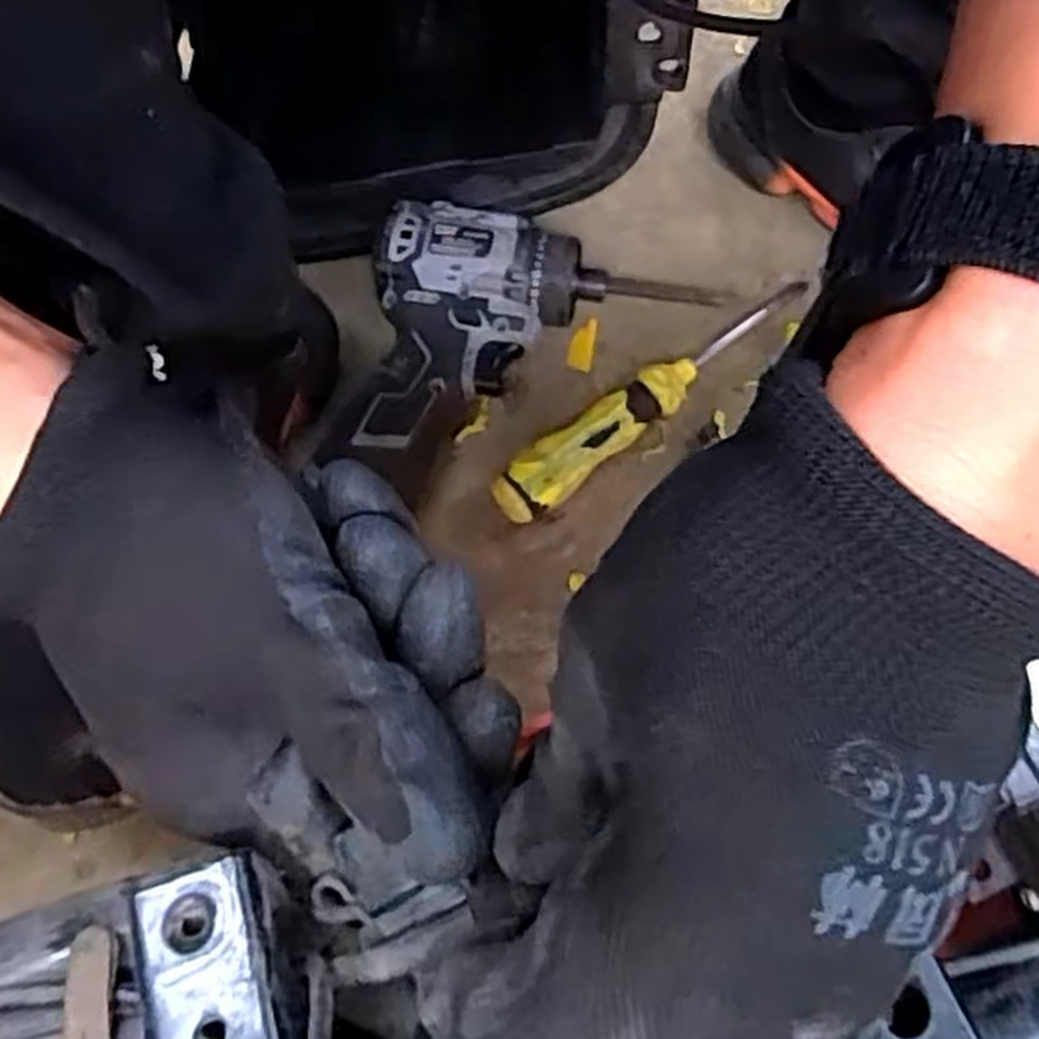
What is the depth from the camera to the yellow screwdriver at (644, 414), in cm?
50.4
